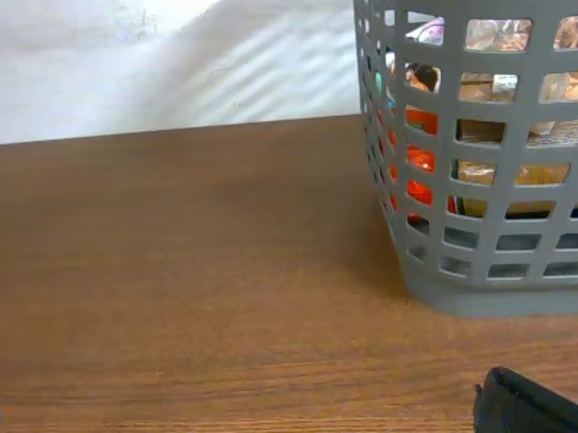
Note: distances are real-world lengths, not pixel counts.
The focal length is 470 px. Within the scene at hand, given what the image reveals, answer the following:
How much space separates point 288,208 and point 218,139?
183 mm

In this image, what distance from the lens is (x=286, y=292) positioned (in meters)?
0.35

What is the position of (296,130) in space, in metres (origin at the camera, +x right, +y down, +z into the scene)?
(0.008, -0.106, 0.587)

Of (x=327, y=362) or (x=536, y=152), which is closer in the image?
(x=536, y=152)

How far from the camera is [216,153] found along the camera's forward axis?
0.55 metres

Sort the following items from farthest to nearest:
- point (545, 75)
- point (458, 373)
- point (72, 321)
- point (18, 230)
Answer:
1. point (18, 230)
2. point (72, 321)
3. point (458, 373)
4. point (545, 75)

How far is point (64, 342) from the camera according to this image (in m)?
0.32

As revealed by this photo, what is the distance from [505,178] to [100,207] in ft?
1.22

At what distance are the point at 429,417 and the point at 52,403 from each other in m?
0.23

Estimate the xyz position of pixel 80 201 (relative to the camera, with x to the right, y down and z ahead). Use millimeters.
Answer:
(-219, -16, 476)

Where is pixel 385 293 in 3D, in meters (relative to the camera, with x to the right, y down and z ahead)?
(0.069, 0.056, 0.346)

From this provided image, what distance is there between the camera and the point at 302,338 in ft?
1.03

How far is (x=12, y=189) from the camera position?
50.4 cm

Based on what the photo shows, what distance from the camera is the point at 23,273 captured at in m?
0.38

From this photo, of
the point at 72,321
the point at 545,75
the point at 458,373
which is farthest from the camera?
the point at 72,321

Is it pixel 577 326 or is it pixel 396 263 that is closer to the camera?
pixel 577 326

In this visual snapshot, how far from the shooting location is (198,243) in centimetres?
40.6

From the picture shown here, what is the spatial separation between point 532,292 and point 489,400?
252mm

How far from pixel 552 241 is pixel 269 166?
11.80 inches

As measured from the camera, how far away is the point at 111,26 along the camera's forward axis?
0.54 meters

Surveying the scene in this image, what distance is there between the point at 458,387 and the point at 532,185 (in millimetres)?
122

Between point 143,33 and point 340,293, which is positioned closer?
point 340,293

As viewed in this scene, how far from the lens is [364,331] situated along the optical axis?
317 millimetres
